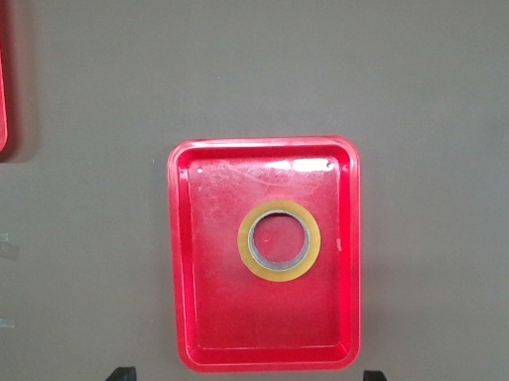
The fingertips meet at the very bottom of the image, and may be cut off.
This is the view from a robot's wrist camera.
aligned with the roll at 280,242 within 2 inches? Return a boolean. True
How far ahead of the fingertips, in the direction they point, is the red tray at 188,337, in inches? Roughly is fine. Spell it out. Fifteen inches.
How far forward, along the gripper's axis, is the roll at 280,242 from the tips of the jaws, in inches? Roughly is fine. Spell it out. Sixteen inches.
